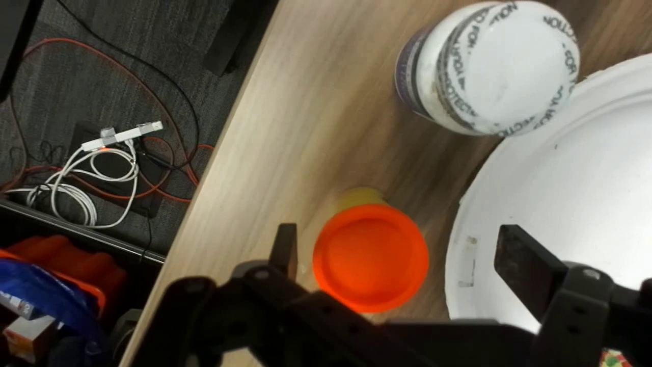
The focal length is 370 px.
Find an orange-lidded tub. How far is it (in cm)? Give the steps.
Location: (370, 258)
Edge pixels: (324, 224), (420, 286)
Apparent size = sqrt((420 - 324)**2 + (286 - 224)**2) = 114 px
Physical size ~ 5.1 cm
Depth = focal length * physical size / apparent size = 370 * 5.1 / 114 = 16.6 cm
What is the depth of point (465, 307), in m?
0.206
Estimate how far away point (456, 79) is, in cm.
11.2
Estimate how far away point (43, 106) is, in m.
1.262
